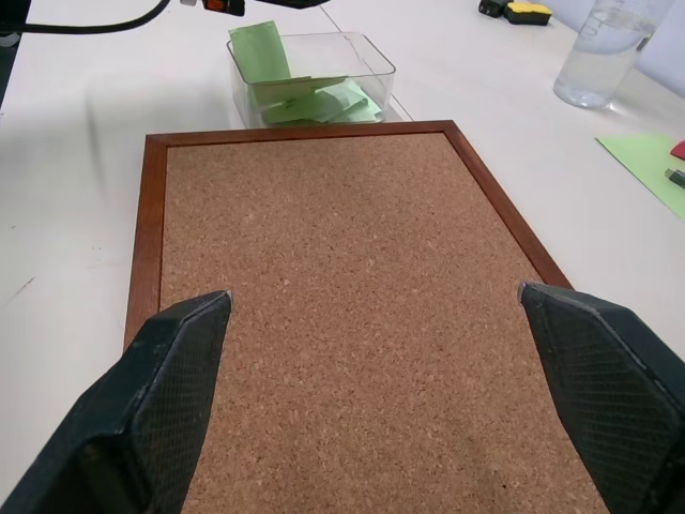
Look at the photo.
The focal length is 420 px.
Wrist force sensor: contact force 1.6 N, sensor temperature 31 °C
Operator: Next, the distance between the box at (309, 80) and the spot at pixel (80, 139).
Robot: Roughly 0.198 metres in a straight line.
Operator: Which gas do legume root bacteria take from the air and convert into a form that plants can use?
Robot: Legume root bacteria convert nitrogen gas from the air into a form that plants can use.
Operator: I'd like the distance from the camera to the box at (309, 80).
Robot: Depth: 0.358 metres.
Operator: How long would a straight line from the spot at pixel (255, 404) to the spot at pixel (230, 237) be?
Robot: About 0.120 metres, straight-line.
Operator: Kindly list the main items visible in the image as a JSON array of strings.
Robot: ["cork board with wooden frame", "clear plastic container", "green paper pieces", "transparent vessel with clear liquid", "light green paper sheet", "black and yellow object", "black cable", "gripper fingers", "white table"]
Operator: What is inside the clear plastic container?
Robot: Pieces of green paper.
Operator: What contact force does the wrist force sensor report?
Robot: The wrist force sensor reports a contact force of 1.6 N.
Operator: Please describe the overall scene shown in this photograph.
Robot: A cork board with a brown wooden frame lies on a white table between two dark gripper fingers. Beyond it is a clear plastic container holding green paper, and to the right are a transparent vessel of clear liquid and a sheet of light green paper. A black cable and a small black and yellow object are also visible toward the top.
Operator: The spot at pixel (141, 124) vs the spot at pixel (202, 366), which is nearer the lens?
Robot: It looks like the spot at pixel (202, 366) is nearer.
